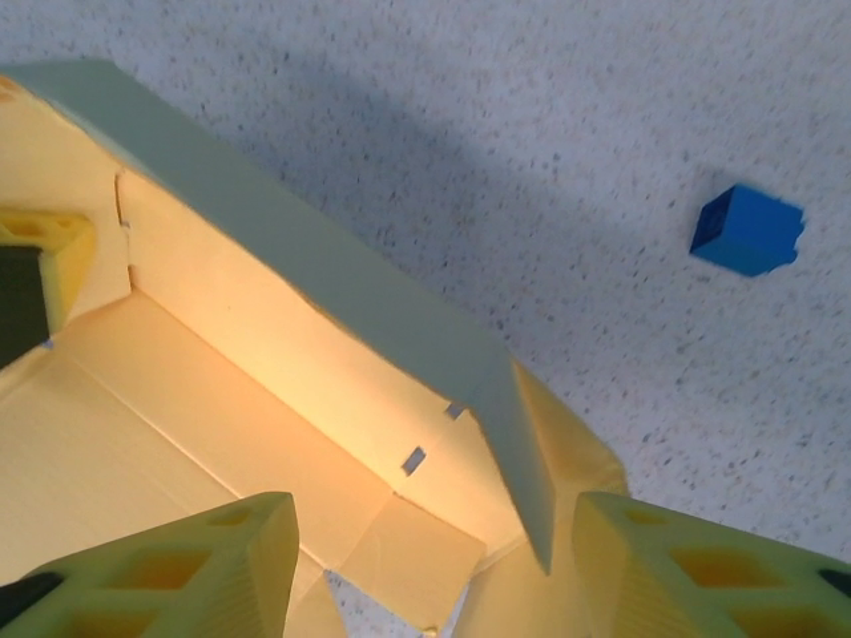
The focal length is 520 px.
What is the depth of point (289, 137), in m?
0.297
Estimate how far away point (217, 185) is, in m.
0.133
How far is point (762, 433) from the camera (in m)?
0.280
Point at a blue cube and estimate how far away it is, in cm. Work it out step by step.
Position in the image: (749, 229)
Opposite edges: (734, 270), (764, 192)
Size in the image = √((764 - 734)² + (270 - 192)²) = 84 px
Physical size ≈ 4.3 cm
Distance from the camera = focal length · physical size / size in the image = 520 · 4.3 / 84 = 26.6 cm
